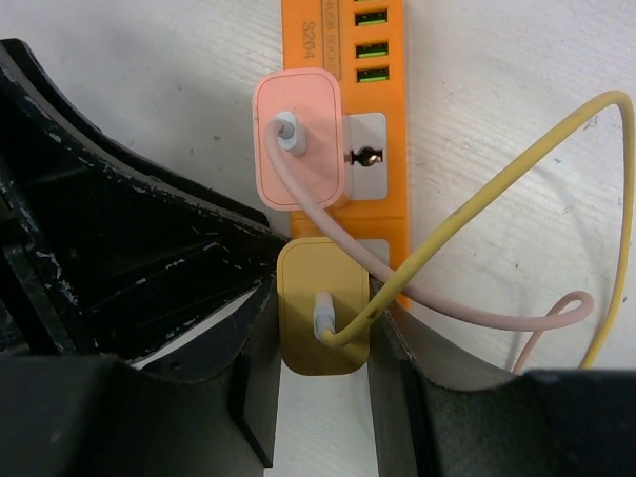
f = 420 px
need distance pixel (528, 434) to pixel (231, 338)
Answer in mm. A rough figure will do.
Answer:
68 millimetres
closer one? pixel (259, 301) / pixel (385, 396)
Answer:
Pixel (385, 396)
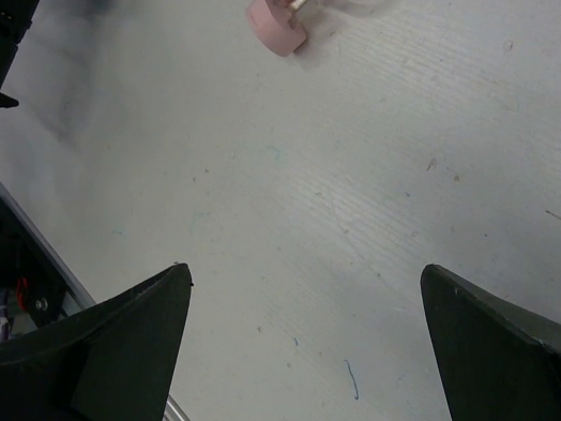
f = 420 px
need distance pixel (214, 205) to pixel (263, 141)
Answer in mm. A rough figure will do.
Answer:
64 millimetres
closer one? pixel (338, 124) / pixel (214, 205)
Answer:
Pixel (338, 124)
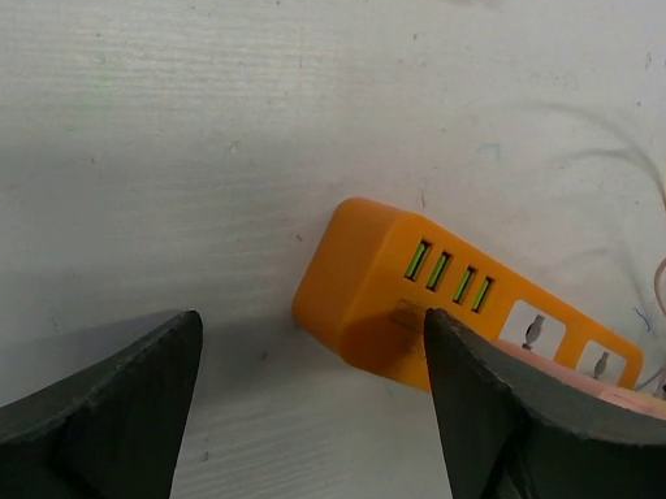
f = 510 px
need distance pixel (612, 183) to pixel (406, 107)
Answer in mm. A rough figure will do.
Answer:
126 millimetres
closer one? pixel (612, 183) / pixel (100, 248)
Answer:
Pixel (100, 248)
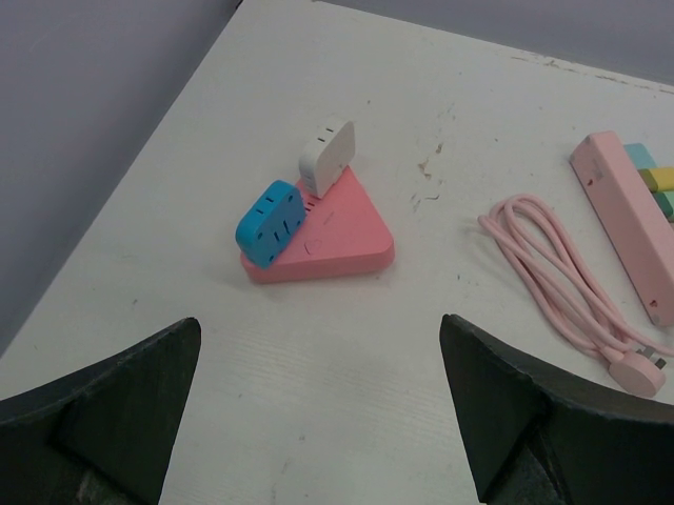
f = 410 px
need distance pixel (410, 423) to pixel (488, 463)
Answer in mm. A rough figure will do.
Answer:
242 millimetres
